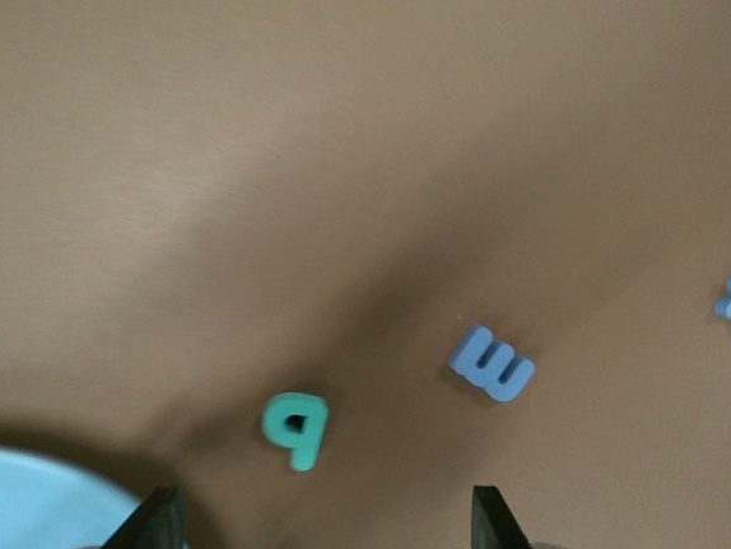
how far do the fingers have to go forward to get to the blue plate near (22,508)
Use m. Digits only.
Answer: 0.019
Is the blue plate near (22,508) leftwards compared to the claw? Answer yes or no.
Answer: Yes.
